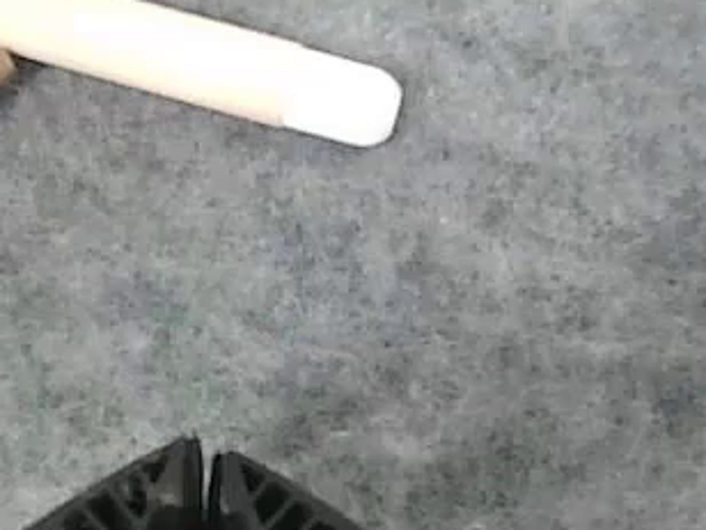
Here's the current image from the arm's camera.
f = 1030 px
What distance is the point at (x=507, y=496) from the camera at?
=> 14.1 cm or so.
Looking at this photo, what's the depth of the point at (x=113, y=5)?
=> Estimated at 15.0 cm.
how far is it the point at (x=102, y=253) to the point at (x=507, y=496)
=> Close to 6.7 cm.
